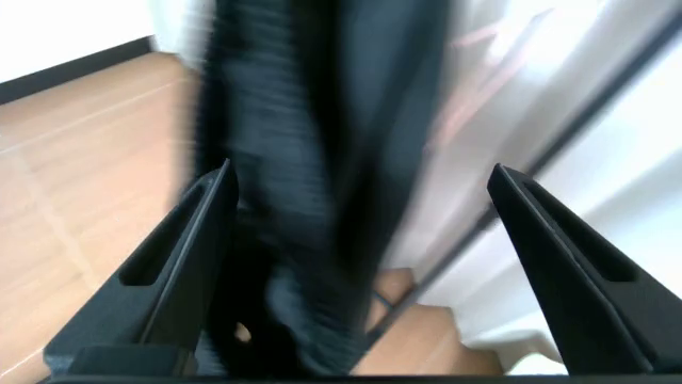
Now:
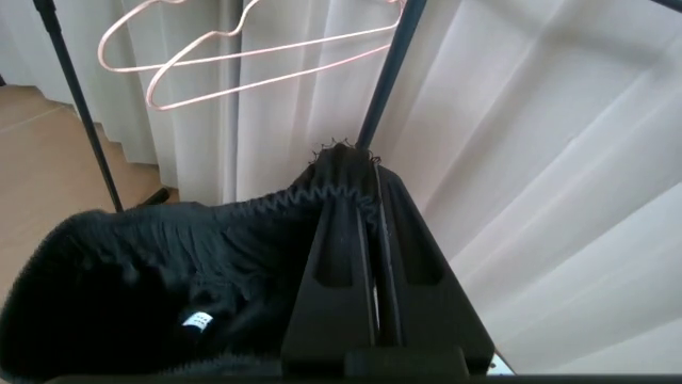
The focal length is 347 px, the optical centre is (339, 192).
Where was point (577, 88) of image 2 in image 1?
out of view
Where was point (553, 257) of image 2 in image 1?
out of view
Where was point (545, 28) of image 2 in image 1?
out of view
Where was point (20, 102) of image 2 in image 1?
[157, 67]
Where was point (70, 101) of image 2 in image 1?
[196, 69]
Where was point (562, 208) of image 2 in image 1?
out of view
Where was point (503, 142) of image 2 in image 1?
out of view
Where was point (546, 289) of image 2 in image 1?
out of view
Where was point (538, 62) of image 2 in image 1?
out of view
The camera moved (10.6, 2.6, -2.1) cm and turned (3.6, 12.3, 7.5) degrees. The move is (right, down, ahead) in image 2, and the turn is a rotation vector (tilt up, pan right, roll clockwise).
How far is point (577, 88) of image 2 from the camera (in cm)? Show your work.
Match in image 1: out of view, so can't triangulate
Depth ≈ 48.3 cm
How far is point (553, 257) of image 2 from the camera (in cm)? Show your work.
Match in image 1: out of view, so can't triangulate
Depth ≈ 67.5 cm
